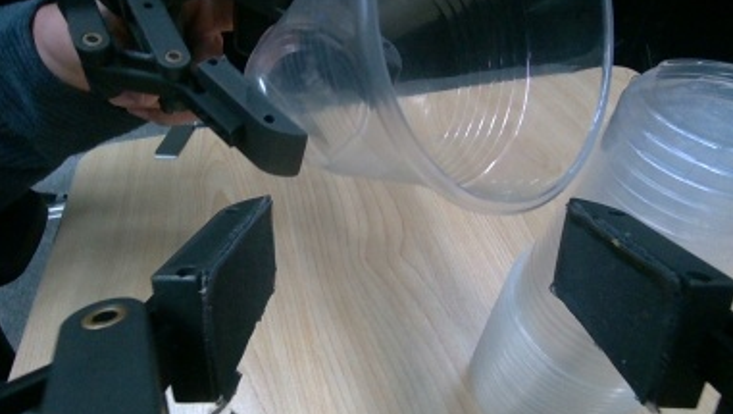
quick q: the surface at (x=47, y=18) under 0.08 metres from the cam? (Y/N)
N

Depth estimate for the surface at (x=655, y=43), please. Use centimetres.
117.9 centimetres

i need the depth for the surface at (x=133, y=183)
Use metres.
0.352 metres

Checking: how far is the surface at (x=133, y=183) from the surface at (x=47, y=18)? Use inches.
8.0 inches

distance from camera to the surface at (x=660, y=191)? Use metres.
0.102 metres

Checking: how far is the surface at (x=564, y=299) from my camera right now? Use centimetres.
9.6 centimetres

